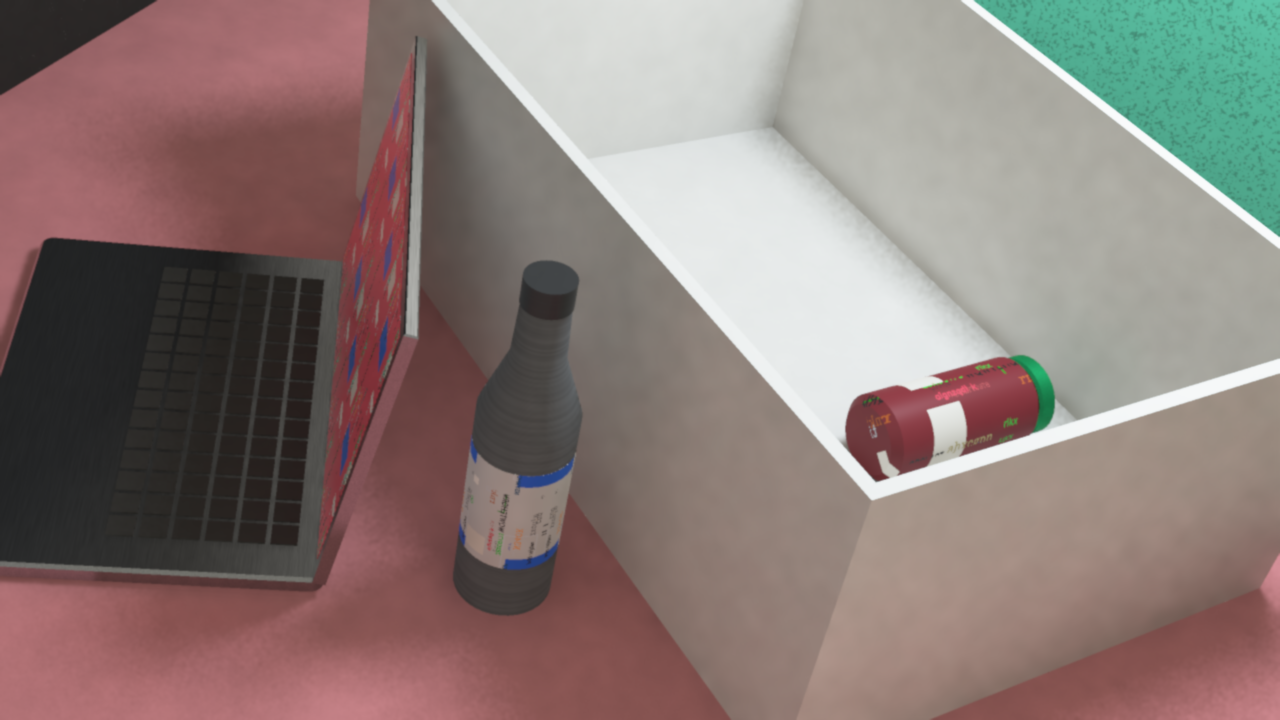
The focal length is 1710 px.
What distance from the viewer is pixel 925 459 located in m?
1.143

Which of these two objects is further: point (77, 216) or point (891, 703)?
point (77, 216)

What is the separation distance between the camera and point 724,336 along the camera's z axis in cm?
90.6

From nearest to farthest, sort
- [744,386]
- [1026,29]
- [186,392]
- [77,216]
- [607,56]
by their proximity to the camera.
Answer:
[744,386] < [186,392] < [77,216] < [607,56] < [1026,29]

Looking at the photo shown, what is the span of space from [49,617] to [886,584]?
46.9cm

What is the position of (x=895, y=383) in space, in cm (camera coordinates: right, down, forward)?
(18.7, 1.7, 125.3)

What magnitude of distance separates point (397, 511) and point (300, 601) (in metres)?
0.096

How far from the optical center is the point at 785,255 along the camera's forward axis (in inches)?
53.48

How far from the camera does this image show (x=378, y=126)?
1262 millimetres

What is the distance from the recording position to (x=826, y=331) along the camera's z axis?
50.74 inches

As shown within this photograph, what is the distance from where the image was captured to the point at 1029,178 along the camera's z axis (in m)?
1.245

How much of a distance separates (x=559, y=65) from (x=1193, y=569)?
0.610 meters

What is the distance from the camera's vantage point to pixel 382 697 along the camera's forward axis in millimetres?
959

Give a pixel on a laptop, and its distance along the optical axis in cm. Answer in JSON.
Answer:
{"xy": [210, 394], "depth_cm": 111.1}

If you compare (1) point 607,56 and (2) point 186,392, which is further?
(1) point 607,56

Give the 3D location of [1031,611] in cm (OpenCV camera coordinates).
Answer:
(22.7, 14.6, 99.1)

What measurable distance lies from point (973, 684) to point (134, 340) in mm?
586

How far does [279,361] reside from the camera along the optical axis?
114.7 centimetres
